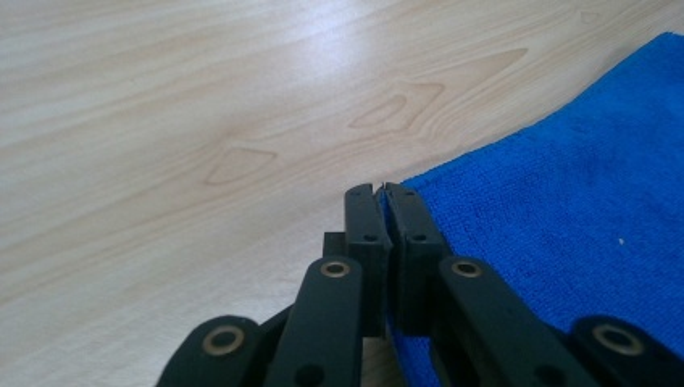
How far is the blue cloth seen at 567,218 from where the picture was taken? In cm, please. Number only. 15
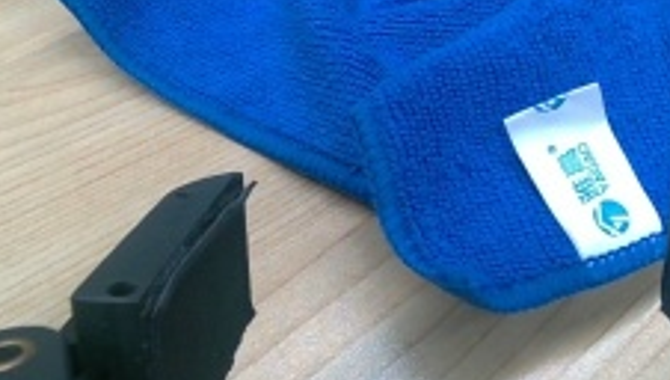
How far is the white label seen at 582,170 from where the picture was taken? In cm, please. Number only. 15
